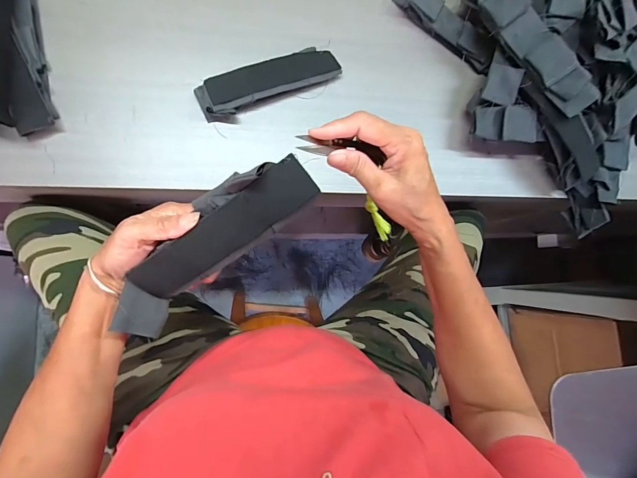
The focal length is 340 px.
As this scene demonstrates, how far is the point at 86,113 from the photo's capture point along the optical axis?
1.405 ft

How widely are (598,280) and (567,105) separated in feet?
2.80

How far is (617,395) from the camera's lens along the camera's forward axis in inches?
15.87

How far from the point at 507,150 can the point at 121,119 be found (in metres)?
0.54

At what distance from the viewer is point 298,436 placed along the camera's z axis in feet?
0.79

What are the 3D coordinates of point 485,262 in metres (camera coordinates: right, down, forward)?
(0.655, 0.092, 1.334)

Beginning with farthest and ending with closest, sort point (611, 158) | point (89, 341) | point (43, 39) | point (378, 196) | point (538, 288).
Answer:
point (538, 288), point (611, 158), point (43, 39), point (89, 341), point (378, 196)

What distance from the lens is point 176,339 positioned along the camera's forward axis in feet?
1.50

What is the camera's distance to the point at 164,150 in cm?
43.7

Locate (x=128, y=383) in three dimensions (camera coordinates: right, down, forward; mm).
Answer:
(-238, 180, 423)

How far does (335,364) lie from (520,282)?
1152mm

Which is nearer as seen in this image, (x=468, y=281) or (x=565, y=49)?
(x=468, y=281)

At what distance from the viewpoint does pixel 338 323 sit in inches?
20.98

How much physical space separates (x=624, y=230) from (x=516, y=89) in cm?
76.0

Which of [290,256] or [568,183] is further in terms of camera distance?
[290,256]

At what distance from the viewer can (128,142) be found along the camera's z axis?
0.43 metres

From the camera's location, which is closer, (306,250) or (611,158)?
(611,158)

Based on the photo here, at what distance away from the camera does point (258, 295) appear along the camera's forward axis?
45.05 inches

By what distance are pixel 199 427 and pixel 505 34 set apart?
0.57m

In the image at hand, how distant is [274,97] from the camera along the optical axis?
1.511ft

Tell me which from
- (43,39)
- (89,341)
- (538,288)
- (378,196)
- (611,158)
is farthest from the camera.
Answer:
(538,288)

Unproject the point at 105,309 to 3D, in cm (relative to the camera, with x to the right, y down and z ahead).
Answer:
(-19.5, 6.4, 31.0)

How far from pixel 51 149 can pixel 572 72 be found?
65.9 cm
